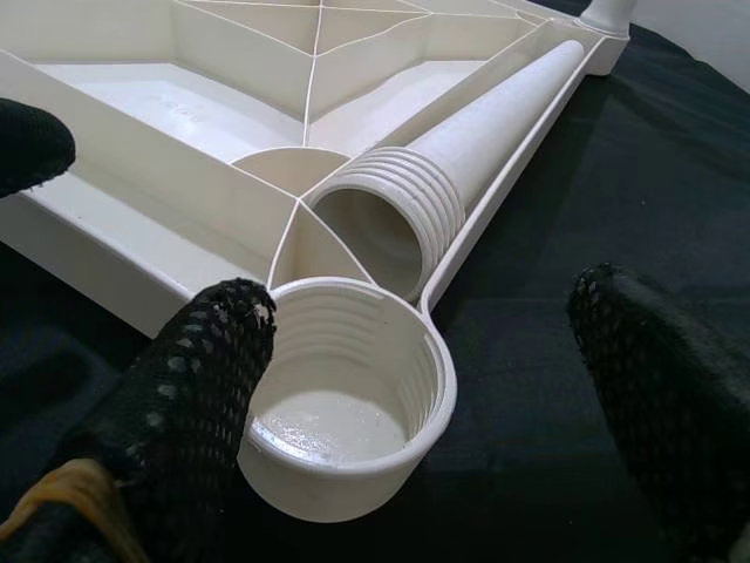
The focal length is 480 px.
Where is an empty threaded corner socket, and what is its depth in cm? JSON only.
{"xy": [346, 393], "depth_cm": 15.4}
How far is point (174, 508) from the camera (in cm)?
5.9
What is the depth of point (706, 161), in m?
0.391
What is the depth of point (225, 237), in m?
0.196
